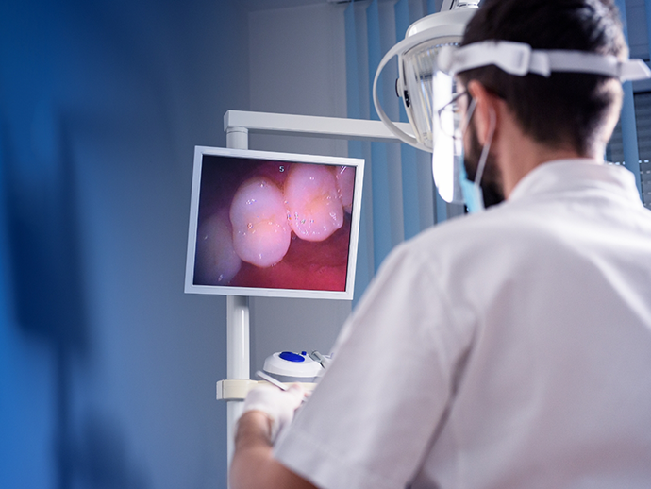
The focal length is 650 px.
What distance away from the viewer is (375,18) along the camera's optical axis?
8.98 ft

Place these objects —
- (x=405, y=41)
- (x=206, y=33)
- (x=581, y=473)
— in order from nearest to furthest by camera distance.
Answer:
(x=581, y=473), (x=405, y=41), (x=206, y=33)

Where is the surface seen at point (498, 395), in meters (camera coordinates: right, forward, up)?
(0.15, 0.55, -0.13)

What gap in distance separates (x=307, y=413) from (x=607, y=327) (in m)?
0.27

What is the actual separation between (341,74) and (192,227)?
146 cm

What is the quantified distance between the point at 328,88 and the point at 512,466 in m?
2.45

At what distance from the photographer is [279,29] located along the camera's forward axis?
292 cm

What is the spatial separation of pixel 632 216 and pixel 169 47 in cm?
188

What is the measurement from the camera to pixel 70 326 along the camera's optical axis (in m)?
1.61

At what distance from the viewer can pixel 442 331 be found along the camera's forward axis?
0.53 meters

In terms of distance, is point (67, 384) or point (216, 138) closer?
point (67, 384)

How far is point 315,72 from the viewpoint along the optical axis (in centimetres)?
286

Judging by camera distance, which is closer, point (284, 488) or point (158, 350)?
point (284, 488)

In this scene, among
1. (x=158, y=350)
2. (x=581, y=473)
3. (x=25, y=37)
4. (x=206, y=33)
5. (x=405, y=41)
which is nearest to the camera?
(x=581, y=473)

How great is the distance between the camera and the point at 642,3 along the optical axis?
103 inches

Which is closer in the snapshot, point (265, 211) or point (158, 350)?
point (265, 211)

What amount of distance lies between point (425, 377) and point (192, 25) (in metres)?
2.16

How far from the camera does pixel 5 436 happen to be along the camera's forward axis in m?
1.38

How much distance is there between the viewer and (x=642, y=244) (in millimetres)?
625

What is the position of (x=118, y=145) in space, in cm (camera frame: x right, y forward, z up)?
(-60, 187, 28)

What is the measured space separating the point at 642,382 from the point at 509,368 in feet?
0.43

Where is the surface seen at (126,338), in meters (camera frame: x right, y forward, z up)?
(-0.56, 1.84, -0.27)

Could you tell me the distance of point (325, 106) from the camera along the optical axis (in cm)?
283
